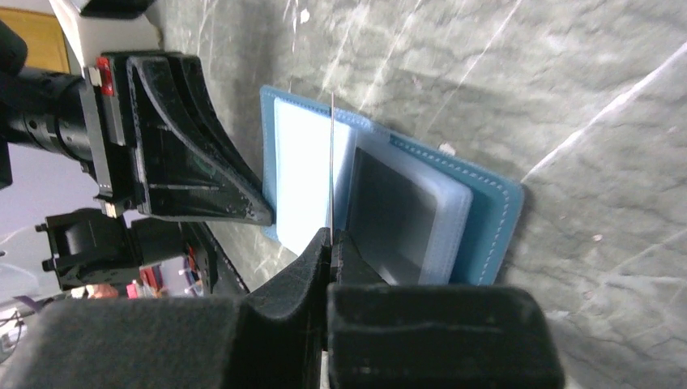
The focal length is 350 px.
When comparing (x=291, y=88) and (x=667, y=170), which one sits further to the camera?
(x=291, y=88)

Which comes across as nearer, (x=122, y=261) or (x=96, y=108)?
(x=96, y=108)

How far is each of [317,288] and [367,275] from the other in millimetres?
13

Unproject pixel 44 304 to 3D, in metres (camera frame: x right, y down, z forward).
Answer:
(-0.325, 0.119, 0.370)

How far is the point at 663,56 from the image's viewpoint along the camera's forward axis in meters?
0.081

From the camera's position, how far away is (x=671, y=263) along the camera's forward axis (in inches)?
3.43

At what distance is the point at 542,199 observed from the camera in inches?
4.28

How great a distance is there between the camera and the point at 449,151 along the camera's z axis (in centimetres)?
13.2

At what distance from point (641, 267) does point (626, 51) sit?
0.183 ft

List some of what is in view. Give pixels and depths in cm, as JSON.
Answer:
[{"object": "dark card", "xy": [394, 212], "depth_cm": 13.6}, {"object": "thin card", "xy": [331, 162], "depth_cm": 16.6}]

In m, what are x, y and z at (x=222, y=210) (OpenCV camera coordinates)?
(-0.086, 0.012, 0.237)

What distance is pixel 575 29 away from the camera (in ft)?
0.304

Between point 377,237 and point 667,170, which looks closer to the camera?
point 667,170

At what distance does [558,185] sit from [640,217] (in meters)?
0.021

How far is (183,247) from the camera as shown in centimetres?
46.3

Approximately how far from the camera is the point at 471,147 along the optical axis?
124 mm

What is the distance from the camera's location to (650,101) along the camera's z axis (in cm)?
8.4

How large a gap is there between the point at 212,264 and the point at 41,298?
0.171 metres
